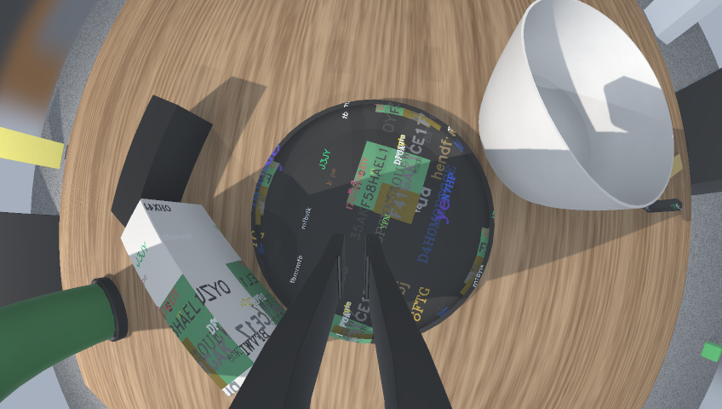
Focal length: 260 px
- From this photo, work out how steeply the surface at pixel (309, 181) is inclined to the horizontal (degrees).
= 0
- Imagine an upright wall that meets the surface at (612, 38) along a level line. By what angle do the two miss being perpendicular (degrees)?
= 90
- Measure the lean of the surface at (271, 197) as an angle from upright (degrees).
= 61
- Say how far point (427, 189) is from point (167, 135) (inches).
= 8
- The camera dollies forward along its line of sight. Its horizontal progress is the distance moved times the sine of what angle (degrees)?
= 7
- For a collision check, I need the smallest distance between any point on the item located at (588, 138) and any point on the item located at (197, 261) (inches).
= 8
